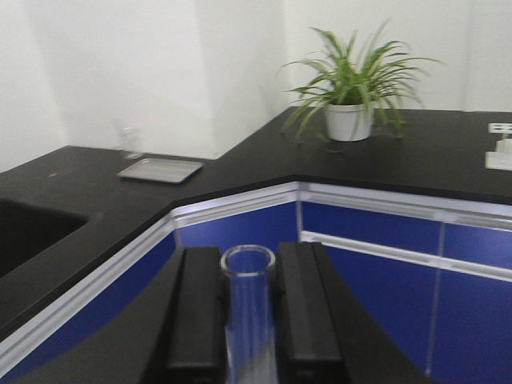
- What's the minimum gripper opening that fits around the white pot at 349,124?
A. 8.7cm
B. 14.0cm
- B
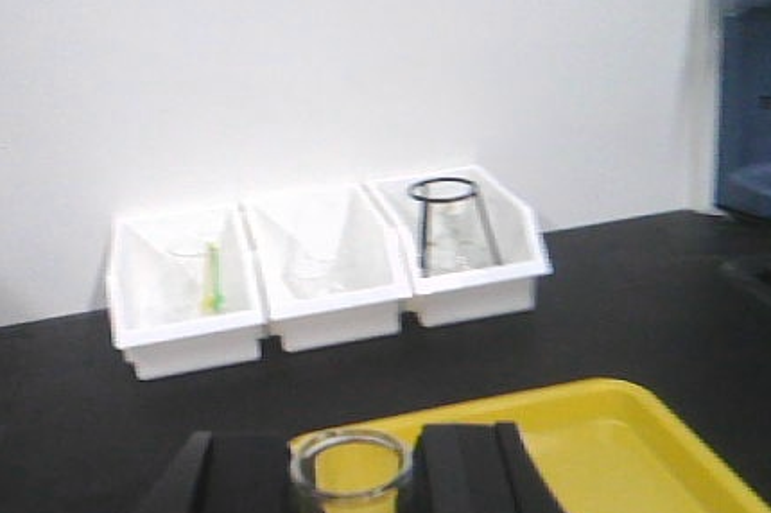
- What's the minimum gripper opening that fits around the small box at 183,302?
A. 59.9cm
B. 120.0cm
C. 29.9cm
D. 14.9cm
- D
